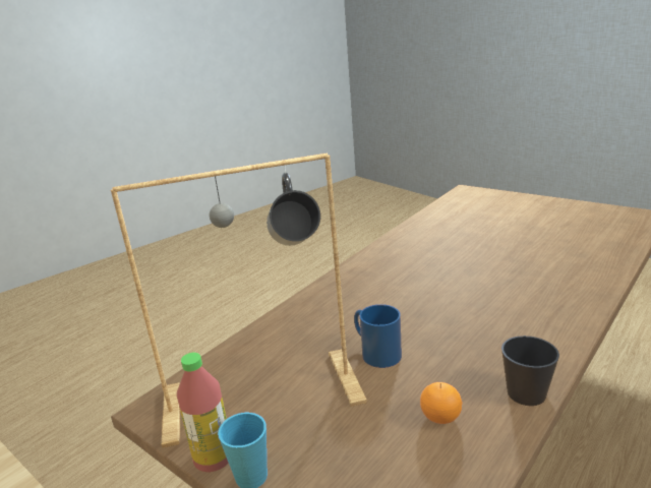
the spot at (104, 315) further from lens than the cup at (525, 377)
Yes
the spot at (386, 321) vs the spot at (556, 360), which is further away
spot at (386, 321)
Which one is deeper in the image, the bottle at (201, 414) or the spot at (283, 327)?
spot at (283, 327)
Going by depth from the camera, is the spot at (41, 337) the nearer one relative to the spot at (515, 367)?
No
